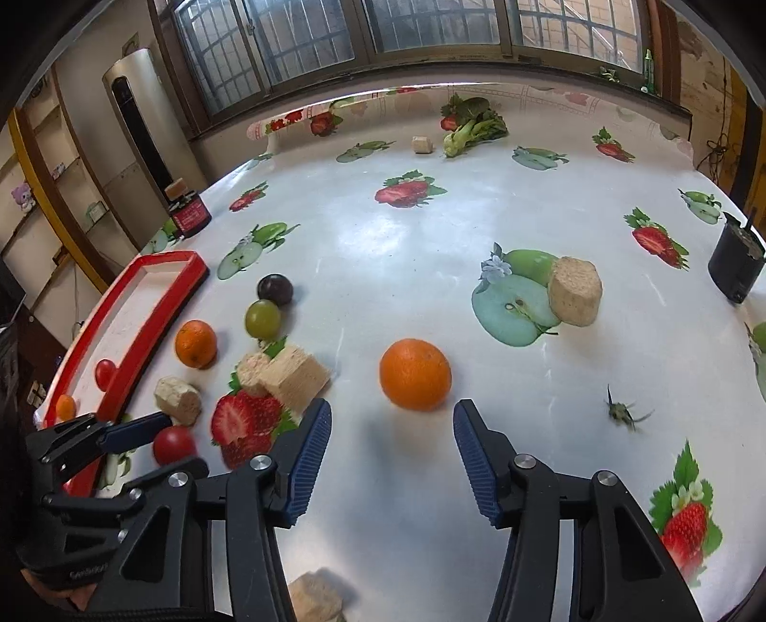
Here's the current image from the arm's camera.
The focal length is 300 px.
Ignore everything else; how wide is the orange @ (415, 373)?
3.5 centimetres
Range to the orange @ (415, 373)?
13.0 centimetres
From the camera's point of view, which is nearer: the tray @ (143, 329) or the tomato @ (174, 445)?
the tomato
